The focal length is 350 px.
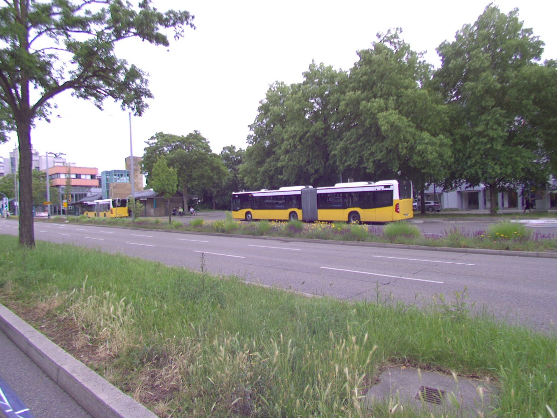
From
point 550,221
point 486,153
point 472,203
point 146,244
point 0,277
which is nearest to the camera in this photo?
point 0,277

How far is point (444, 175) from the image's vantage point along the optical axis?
26289 mm

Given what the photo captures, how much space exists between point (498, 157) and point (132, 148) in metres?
32.0

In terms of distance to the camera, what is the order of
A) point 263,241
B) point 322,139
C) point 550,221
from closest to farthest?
point 263,241
point 550,221
point 322,139

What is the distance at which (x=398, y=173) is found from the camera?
2838cm

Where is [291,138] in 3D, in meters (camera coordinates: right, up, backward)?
(1.22, 6.41, -32.49)

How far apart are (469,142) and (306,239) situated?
17.4m

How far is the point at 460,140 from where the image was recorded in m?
27.0

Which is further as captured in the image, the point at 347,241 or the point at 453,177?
the point at 453,177

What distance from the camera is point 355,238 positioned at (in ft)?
52.0

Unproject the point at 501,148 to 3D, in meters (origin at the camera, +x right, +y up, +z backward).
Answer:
(15.71, 4.14, -24.92)

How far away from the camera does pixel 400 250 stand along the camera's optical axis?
13.4 m

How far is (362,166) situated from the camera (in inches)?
1098

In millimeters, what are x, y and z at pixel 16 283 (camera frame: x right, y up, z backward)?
(-4789, -1327, -6218)

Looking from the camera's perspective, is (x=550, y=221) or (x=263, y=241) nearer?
(x=263, y=241)

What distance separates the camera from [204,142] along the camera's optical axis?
51230mm

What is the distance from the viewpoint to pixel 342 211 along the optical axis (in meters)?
26.4

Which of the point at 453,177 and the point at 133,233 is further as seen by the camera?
the point at 453,177

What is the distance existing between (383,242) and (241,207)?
2153 centimetres

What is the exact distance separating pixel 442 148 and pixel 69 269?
78.5ft

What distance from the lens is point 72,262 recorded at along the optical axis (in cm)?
770

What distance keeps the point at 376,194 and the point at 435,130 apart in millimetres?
6931

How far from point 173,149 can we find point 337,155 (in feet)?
96.4
